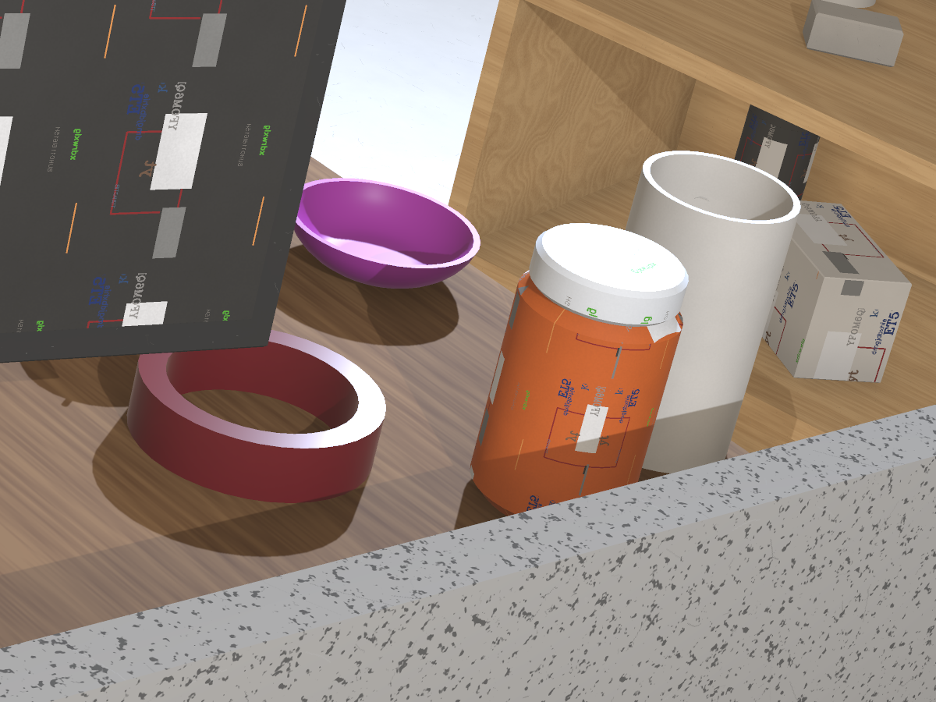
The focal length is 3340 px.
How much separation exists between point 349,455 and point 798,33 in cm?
105.8

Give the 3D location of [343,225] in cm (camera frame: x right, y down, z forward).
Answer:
(-5.5, -5.6, 148.5)

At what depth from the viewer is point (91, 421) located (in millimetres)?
1284

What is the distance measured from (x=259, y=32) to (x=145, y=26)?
0.041 m

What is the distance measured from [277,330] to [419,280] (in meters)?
0.075

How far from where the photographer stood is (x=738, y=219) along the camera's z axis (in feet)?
4.294

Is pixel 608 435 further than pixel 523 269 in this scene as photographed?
No

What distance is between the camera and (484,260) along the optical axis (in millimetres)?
2313

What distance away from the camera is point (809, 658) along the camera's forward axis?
2.868 ft

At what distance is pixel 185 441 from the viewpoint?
1255 millimetres

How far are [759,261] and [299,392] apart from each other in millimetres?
190

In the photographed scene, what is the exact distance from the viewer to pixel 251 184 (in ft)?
3.587

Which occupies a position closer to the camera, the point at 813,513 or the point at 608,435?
the point at 813,513

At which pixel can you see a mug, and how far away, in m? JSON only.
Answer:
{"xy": [723, 294], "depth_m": 1.321}

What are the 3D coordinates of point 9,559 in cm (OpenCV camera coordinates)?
(-16.2, 7.4, 118.0)

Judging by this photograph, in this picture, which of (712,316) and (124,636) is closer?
(124,636)

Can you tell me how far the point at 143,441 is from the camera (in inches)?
50.08

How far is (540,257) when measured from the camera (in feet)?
4.122
